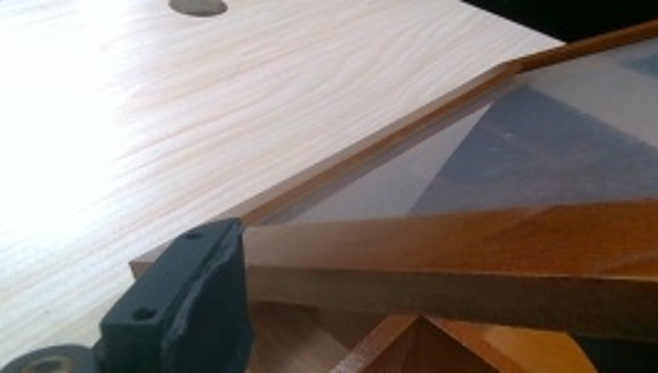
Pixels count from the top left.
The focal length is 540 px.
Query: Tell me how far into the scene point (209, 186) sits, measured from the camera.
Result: ~30.2 centimeters
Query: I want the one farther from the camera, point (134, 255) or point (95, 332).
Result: Point (134, 255)
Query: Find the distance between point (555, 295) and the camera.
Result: ~6.8 centimeters
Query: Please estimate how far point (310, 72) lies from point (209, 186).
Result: ~15.6 centimeters
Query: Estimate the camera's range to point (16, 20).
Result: ~42.5 centimeters
